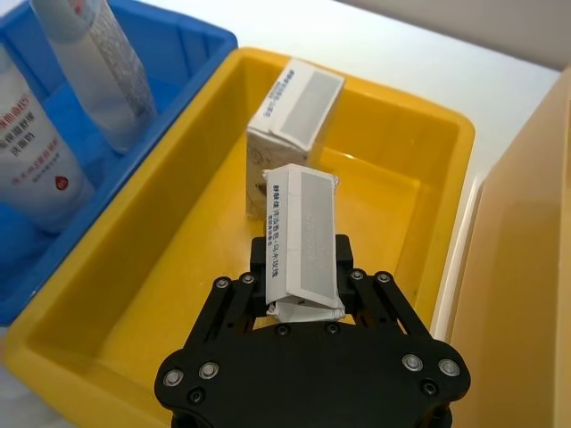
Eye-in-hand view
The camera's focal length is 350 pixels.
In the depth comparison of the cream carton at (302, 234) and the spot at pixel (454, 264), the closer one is the cream carton at (302, 234).
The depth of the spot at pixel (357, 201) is 272 millimetres.
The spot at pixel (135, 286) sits 230 millimetres from the camera.
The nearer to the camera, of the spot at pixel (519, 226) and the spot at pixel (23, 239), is the spot at pixel (519, 226).
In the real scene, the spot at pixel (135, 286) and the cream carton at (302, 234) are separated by 139 millimetres, point to point.
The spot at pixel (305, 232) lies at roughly 150 millimetres from the camera.
